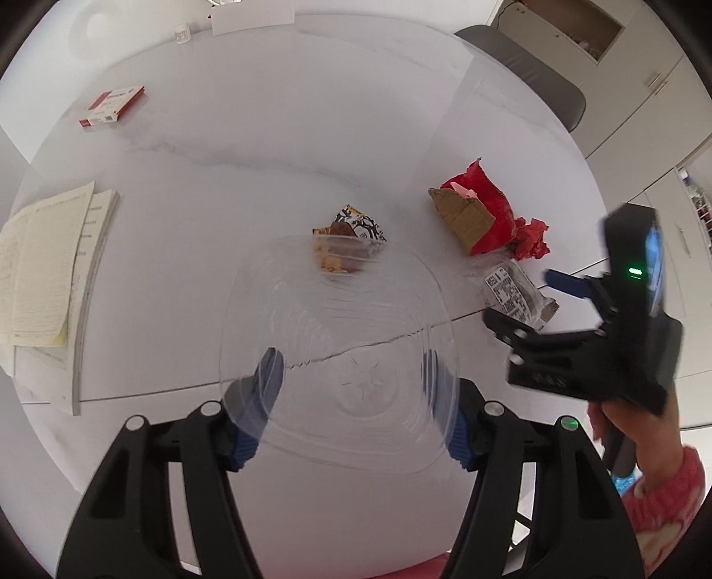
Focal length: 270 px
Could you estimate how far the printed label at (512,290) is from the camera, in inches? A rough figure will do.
In camera coordinates, the printed label at (512,290) has a depth of 9in.

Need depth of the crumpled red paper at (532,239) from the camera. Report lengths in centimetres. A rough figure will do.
In camera coordinates, the crumpled red paper at (532,239) has a depth of 24cm.

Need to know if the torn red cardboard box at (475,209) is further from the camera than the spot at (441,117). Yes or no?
No

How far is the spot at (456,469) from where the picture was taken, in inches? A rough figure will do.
The z-distance from the camera to the spot at (456,469) is 8in.

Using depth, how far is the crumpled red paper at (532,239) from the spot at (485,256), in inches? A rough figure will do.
The Euclidean distance from the crumpled red paper at (532,239) to the spot at (485,256) measures 2in.

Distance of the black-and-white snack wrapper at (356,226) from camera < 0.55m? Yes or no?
Yes

